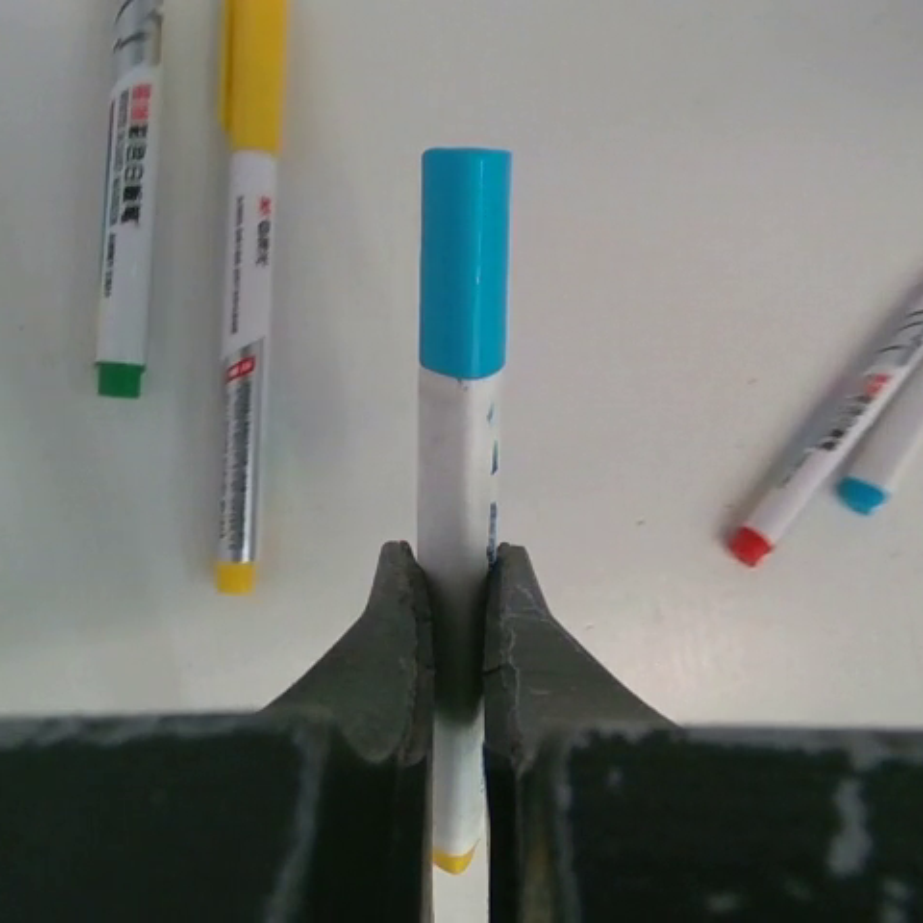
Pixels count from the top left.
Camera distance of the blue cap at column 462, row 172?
~0.107 metres
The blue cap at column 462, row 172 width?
~0.011 metres
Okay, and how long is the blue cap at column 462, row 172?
~0.030 metres
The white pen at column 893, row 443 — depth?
~0.241 metres
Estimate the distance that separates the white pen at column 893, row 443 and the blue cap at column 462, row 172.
~0.185 metres
